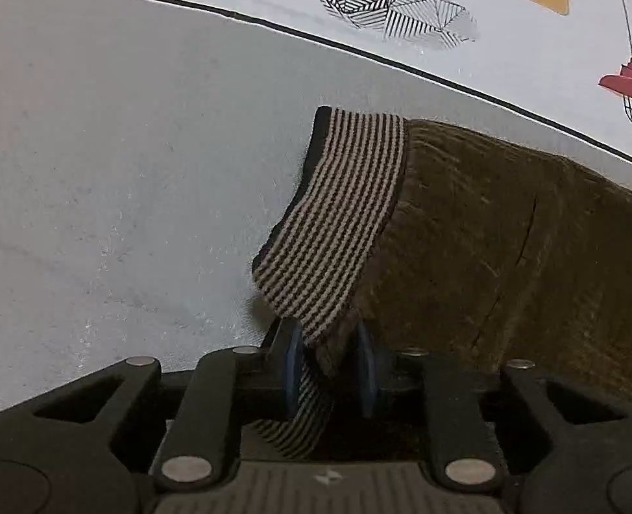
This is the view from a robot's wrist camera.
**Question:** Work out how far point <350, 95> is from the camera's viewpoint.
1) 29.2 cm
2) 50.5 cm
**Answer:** 1) 29.2 cm

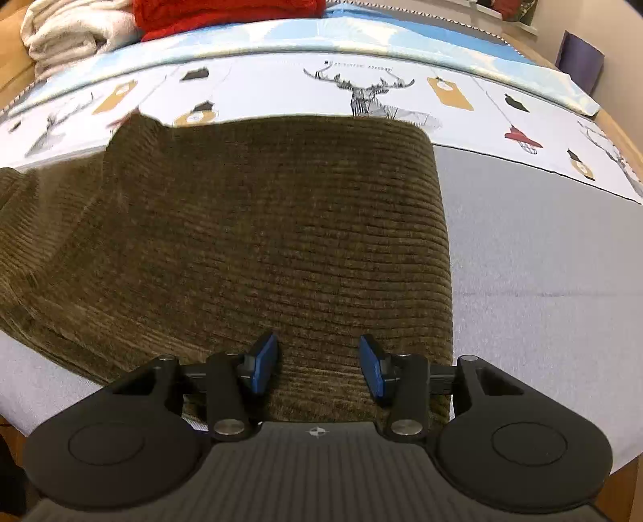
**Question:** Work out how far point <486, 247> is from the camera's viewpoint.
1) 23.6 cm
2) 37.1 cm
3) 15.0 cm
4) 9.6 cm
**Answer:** 1) 23.6 cm

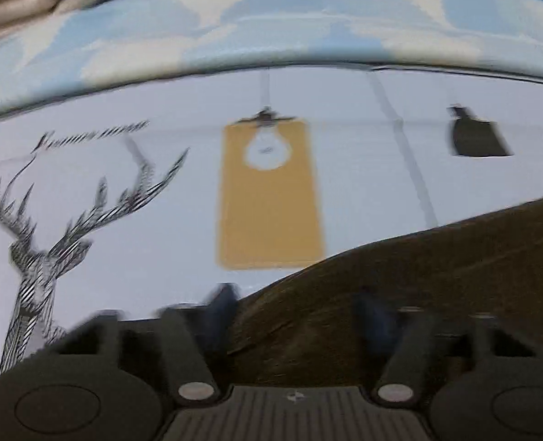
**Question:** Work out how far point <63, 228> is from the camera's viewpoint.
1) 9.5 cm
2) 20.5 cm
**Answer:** 2) 20.5 cm

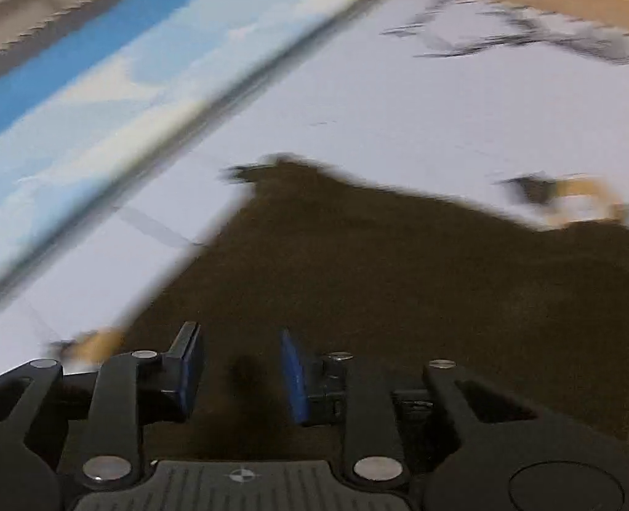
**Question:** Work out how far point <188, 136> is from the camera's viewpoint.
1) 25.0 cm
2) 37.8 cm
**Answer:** 2) 37.8 cm

